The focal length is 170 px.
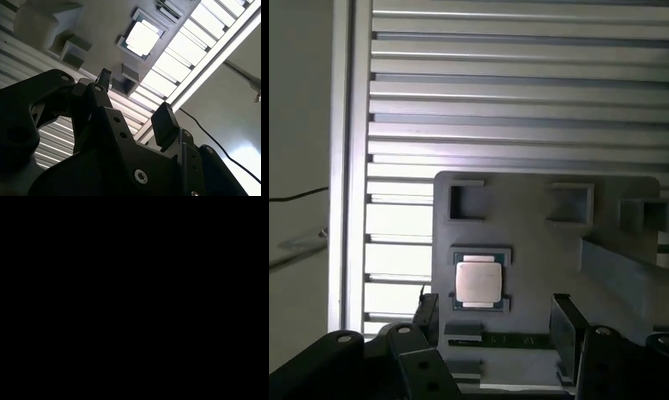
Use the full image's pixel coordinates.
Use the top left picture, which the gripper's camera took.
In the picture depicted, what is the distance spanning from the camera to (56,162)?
0.448 meters

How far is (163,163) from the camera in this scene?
0.082 metres

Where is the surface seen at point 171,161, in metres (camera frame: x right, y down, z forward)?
(0.021, 0.032, 0.086)

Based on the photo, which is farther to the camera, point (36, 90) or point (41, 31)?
point (41, 31)

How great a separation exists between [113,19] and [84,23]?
46 millimetres

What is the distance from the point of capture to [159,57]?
11.75 inches

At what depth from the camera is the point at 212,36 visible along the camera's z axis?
0.288 meters

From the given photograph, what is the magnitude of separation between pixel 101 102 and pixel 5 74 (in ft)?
1.025

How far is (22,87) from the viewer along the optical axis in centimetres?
7.9

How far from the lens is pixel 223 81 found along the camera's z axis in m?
0.857

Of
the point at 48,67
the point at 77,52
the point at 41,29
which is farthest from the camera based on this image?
the point at 48,67

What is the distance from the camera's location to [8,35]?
279mm

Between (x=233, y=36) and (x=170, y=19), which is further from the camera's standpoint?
(x=233, y=36)

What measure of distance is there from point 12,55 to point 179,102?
324 mm

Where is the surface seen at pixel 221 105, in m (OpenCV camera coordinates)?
(0.517, 0.046, 0.966)

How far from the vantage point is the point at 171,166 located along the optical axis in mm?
83

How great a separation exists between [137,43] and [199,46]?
11.3cm
